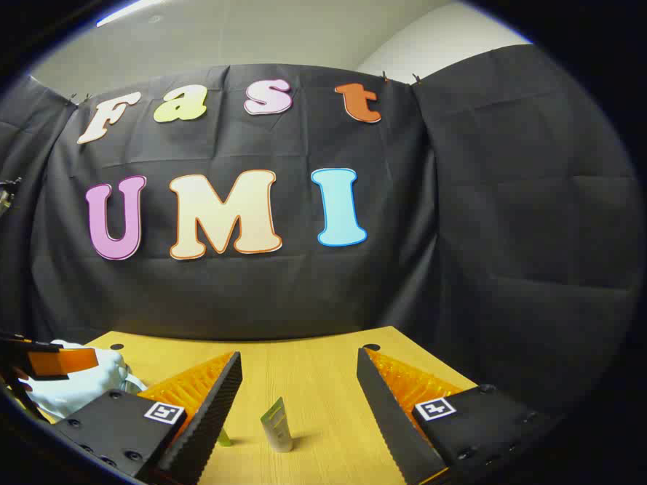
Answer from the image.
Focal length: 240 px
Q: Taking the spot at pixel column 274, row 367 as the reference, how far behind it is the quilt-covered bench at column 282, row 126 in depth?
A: no quilt-covered bench in this image
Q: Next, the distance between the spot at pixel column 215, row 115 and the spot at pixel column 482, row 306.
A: 133.5cm
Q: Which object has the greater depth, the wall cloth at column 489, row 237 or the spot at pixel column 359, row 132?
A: the spot at pixel column 359, row 132
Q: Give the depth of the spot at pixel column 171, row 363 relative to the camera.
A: 48.2cm
